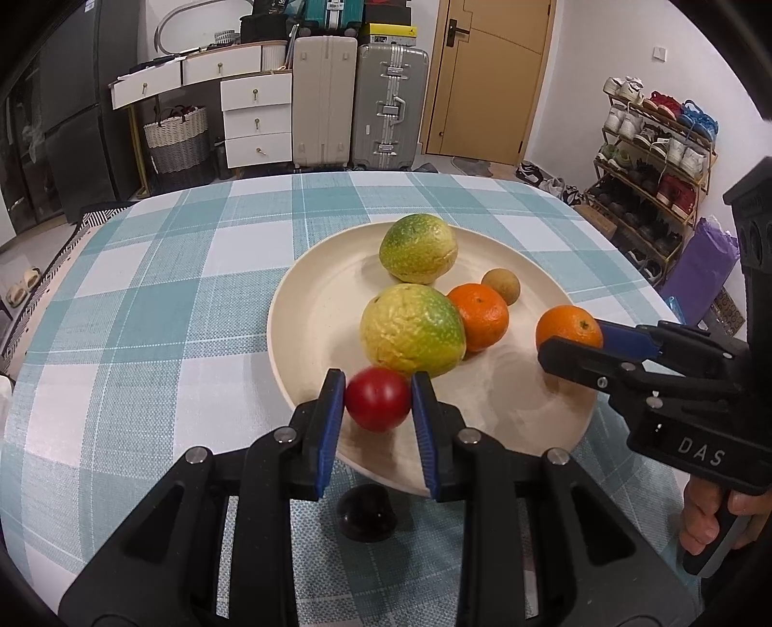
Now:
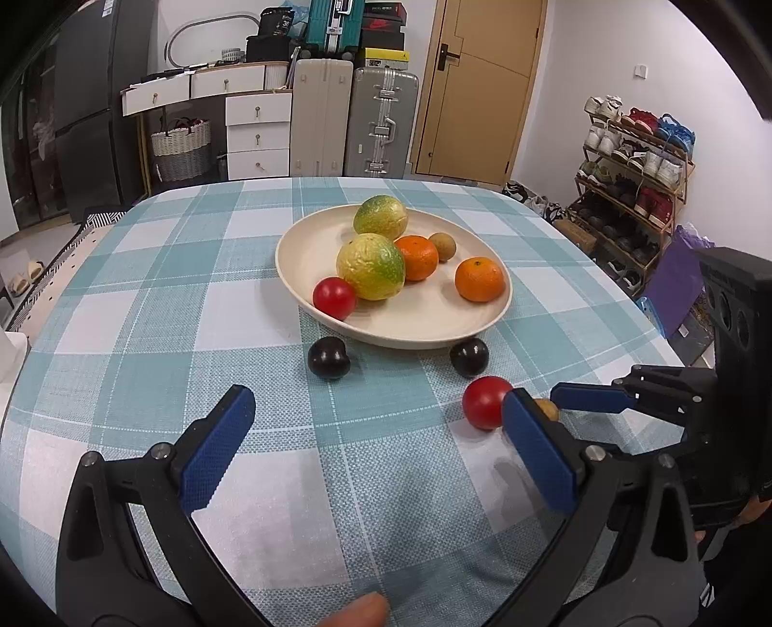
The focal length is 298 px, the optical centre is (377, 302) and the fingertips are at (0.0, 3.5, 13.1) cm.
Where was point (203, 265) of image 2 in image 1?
[174, 325]
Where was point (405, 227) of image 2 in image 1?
[453, 260]
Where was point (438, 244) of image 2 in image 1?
[501, 288]
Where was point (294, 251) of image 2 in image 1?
[297, 309]
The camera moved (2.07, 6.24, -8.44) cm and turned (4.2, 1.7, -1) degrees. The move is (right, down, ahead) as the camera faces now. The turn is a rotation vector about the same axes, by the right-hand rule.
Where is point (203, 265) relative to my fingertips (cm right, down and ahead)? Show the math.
Match in image 1: (174, 325)
Lens distortion: too large to triangulate
Depth by eye: about 25.0 cm
Right of the camera: about -16.8 cm
Down from the camera: about -3.6 cm
Offset = (right, down, depth) - fingertips = (-16.8, -3.6, 25.0) - (0.0, 3.5, 13.1) = (-16.8, -7.1, 11.9) cm
Between the fingers? no
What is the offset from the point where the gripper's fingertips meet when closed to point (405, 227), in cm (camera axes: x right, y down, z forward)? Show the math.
Match in image 1: (453, 260)
Lens distortion: small
Without the rotation = (453, 260) rotated by (-4.2, -1.7, 1) degrees = (444, 284)
Disparity in y = 284 - 227 = 57 px
Pixels from centre = 284 - 302 = -18 px
Depth = (focal length * move down - pixels from centre * move ahead) / disparity = (298 * 6.24 - (-18) * (-8.44)) / 57 = (1859.52 - 151.92) / 57 = 1707.6 / 57 = 30.0 cm
Right of the camera: about 2.9 cm
Down from the camera: about -7.8 cm
Offset = (right, down, depth) - fingertips = (2.9, -7.8, 30.0) - (0.0, 3.5, 13.1) = (2.9, -11.3, 16.9) cm
Between the fingers? no
